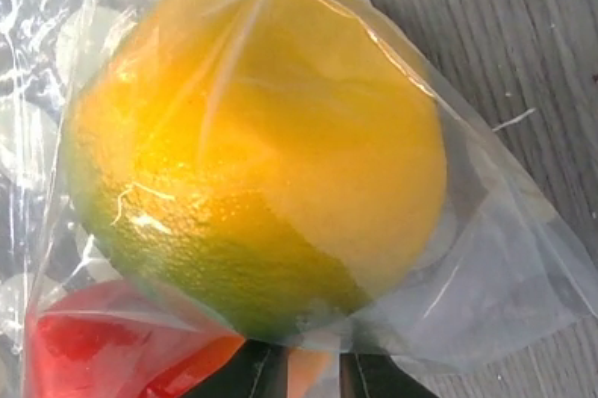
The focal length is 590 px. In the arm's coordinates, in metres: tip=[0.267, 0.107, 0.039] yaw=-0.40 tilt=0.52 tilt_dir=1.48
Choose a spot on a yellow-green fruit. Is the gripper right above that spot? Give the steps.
Yellow-green fruit: at (253, 164)
Spot straight below the gripper: (337, 278)
Offset right in the image ~ -0.003 m
Offset up in the image ~ 0.051 m
Image right, in the arm's axes = (cos(yaw), sin(yaw)) = (cos(-0.40), sin(-0.40)) = (0.921, -0.389)
Image up, in the arm's axes = (-sin(yaw), cos(yaw)) = (0.389, 0.921)
Move = offset right * image right + offset up * image up = -0.003 * (0.921, -0.389) + 0.051 * (0.389, 0.921) = (0.017, 0.048) m
New position = tip + move = (0.267, 0.107) + (0.017, 0.048) = (0.284, 0.155) m
Distance to move = sqrt(0.017**2 + 0.048**2) = 0.051 m
Lined up (within 0.02 m)? 0.051 >= 0.02, so no
